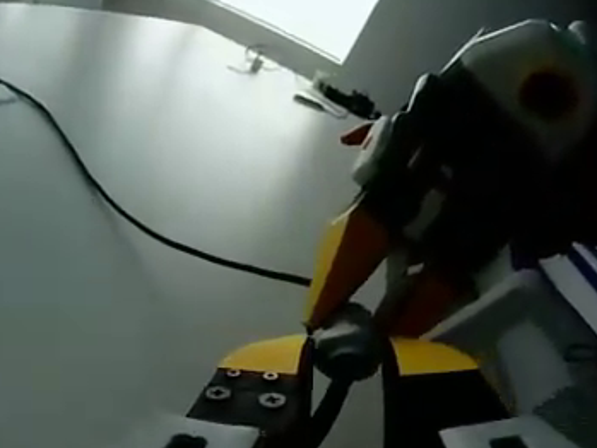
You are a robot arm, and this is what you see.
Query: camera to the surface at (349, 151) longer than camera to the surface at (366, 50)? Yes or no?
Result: no
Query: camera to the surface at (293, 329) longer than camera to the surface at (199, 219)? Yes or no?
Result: no
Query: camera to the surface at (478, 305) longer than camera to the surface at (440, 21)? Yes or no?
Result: no
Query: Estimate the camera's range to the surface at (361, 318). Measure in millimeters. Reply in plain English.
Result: The distance from the camera to the surface at (361, 318) is 127 millimeters.
